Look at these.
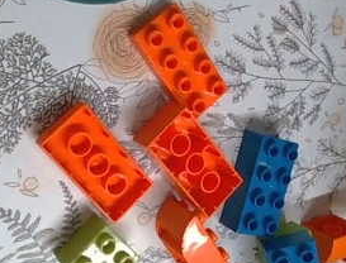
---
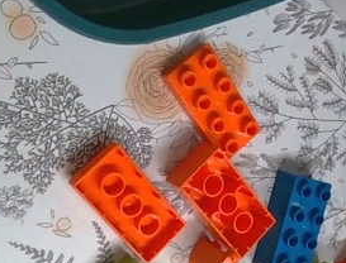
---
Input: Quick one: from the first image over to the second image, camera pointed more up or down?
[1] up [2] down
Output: 1
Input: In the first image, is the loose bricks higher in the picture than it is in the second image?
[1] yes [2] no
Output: 1
